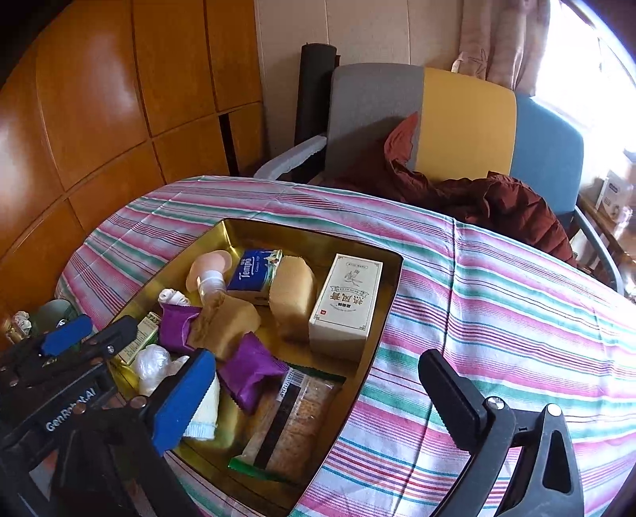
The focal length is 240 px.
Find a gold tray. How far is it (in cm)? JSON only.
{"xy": [235, 236], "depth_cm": 37.1}
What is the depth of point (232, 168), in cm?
112.5
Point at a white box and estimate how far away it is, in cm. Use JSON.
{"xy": [341, 316], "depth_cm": 20.5}
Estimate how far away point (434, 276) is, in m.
0.301
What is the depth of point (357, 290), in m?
0.226
